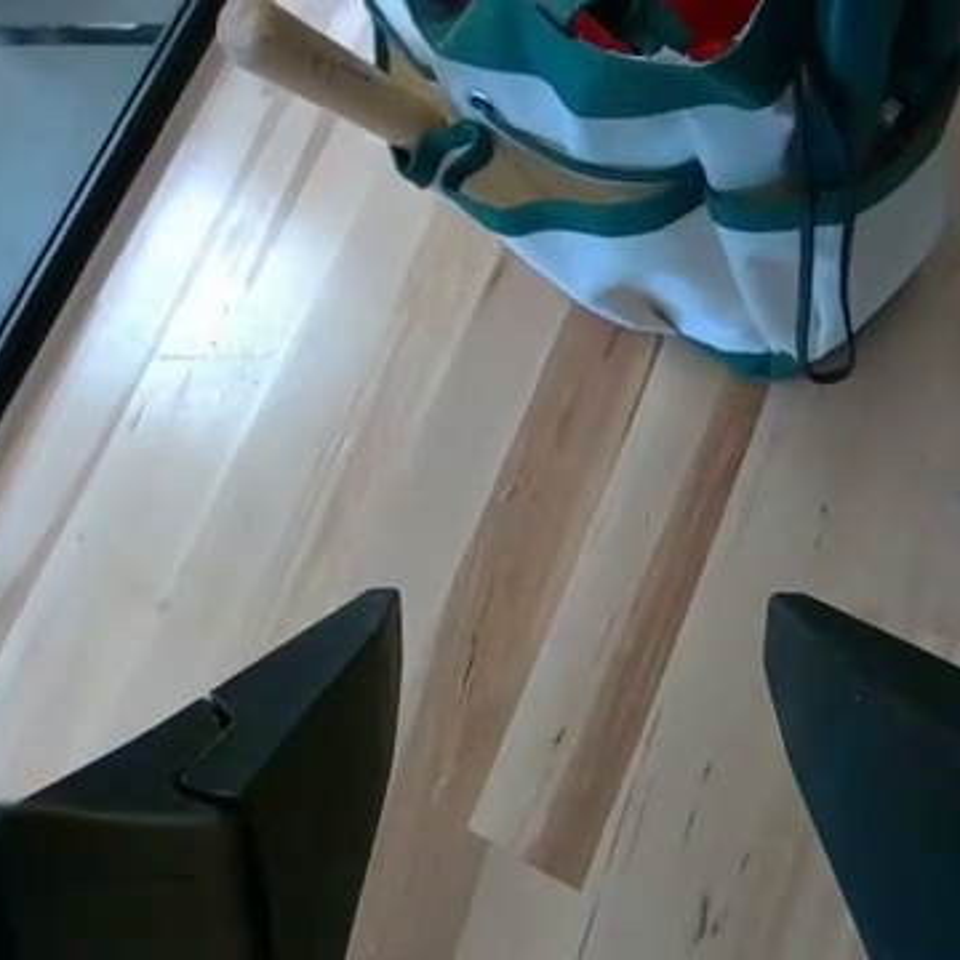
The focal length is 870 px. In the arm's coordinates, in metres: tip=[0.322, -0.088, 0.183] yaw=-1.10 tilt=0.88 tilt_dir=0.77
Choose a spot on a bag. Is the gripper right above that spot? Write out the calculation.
Bag: pixel (716, 190)
Going straight down, the gripper lands at: (736, 812)
Gap right in the image: about 0.025 m (measured in the arm's xy plane; from this camera angle, the point appears left of the landing spot)
Gap up in the image: about 0.125 m
Image right, in the arm's axes = (cos(yaw), sin(yaw)) = (cos(-1.10), sin(-1.10)) = (0.454, -0.891)
Image up, in the arm's axes = (-sin(yaw), cos(yaw)) = (0.891, 0.454)
Move = gap right * image right + gap up * image up = 0.025 * (0.454, -0.891) + 0.125 * (0.891, 0.454) = (0.123, 0.034) m
New position = tip + move = (0.322, -0.088) + (0.123, 0.034) = (0.445, -0.054) m
Distance to move = sqrt(0.123^2 + 0.034^2) = 0.128 m
Lined up (within 0.02 m)? 0.128 >= 0.02, so no
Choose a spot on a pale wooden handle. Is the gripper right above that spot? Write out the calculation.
Pale wooden handle: pixel (270, 41)
Going straight down, the gripper lands at: (736, 812)
Gap right in the image: about -0.071 m
Gap up in the image: about 0.158 m
Image right, in the arm's axes = (cos(yaw), sin(yaw)) = (cos(-1.10), sin(-1.10)) = (0.454, -0.891)
Image up, in the arm's axes = (-sin(yaw), cos(yaw)) = (0.891, 0.454)
Move = gap right * image right + gap up * image up = -0.071 * (0.454, -0.891) + 0.158 * (0.891, 0.454) = (0.109, 0.135) m
New position = tip + move = (0.322, -0.088) + (0.109, 0.135) = (0.431, 0.047) m
Distance to move = sqrt(0.109^2 + 0.135^2) = 0.174 m
Lined up (within 0.02 m)? 0.174 >= 0.02, so no
